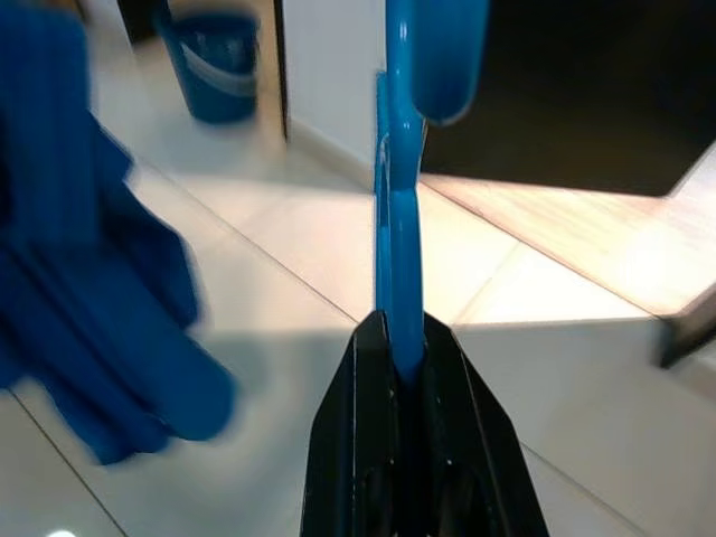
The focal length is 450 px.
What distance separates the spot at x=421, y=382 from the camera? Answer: around 7.7cm
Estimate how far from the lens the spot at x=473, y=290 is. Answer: around 101.1cm
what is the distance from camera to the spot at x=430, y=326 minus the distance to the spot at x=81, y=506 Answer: around -69.3cm
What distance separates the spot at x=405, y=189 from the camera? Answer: around 7.8cm
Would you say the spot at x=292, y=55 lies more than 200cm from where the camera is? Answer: no
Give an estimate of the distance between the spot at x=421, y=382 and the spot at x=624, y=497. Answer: around 91.4cm
